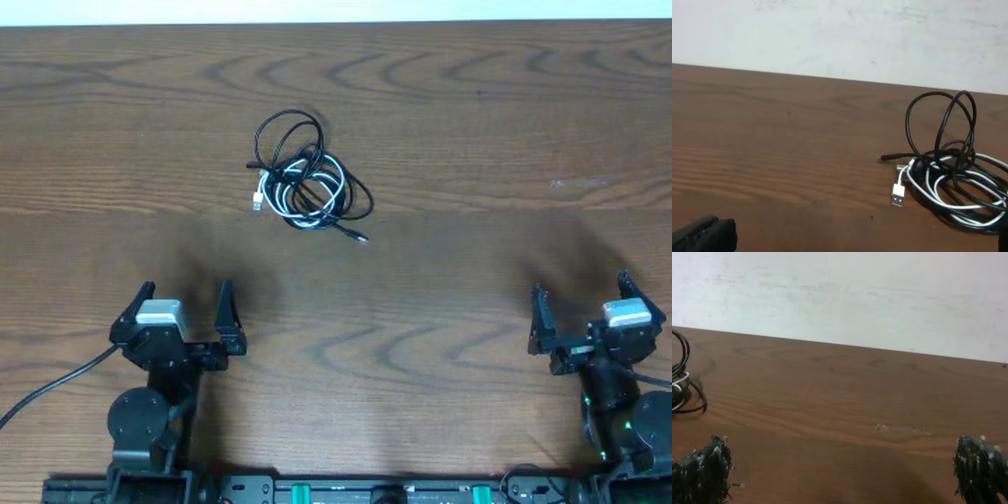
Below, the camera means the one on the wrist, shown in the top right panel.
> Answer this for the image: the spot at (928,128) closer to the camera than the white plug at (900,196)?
No.
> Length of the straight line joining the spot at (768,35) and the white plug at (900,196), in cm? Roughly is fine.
It's about 41 centimetres.
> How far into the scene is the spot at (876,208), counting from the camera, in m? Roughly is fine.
About 0.32 metres.
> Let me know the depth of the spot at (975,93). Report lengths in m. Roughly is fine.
It's 0.58 metres away.
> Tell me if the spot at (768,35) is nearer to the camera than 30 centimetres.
No.
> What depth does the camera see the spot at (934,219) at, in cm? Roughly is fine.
Its depth is about 30 centimetres.
